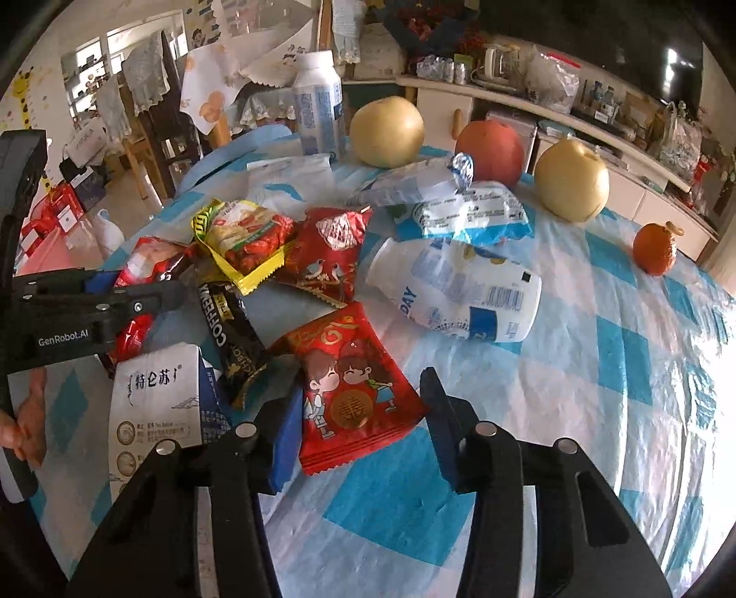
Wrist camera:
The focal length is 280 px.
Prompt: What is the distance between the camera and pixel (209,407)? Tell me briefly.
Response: Depth: 0.100 meters.

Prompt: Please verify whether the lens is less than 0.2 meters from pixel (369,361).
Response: Yes.

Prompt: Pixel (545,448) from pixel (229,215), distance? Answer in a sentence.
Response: I get 0.201 meters.

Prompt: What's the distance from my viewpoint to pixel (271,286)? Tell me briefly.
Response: 0.171 meters from the camera.

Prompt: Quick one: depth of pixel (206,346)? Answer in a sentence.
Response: It's about 0.144 meters away.

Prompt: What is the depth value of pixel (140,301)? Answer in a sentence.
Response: The camera is 0.113 meters from pixel (140,301).

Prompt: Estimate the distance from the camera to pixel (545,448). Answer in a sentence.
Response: It's 0.066 meters away.

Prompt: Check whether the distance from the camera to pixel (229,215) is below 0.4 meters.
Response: Yes.

